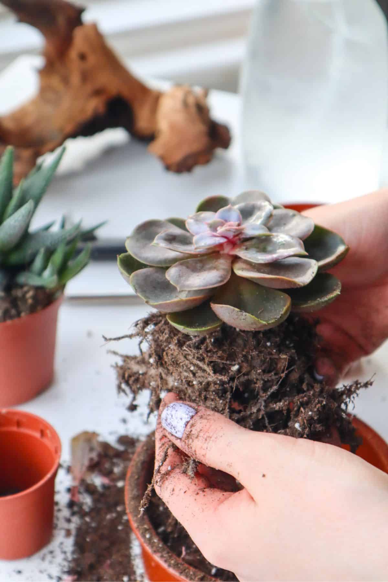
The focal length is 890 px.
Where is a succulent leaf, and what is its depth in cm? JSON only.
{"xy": [278, 272], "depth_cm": 40.4}
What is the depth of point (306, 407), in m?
0.423
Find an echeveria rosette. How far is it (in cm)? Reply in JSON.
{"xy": [233, 264], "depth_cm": 41.7}
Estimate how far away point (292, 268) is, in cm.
40.5
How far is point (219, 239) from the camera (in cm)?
40.9
